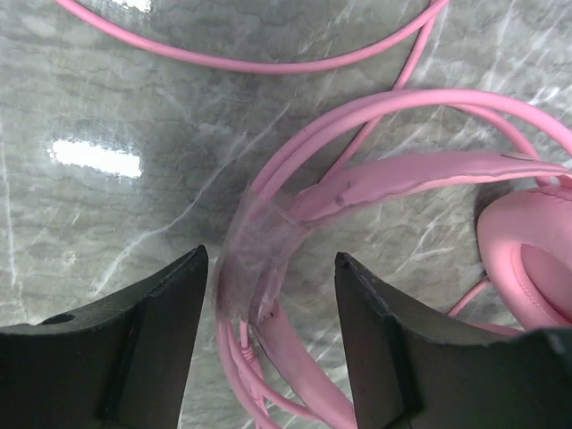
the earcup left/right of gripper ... Right.
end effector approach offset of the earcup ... 0.02 meters.
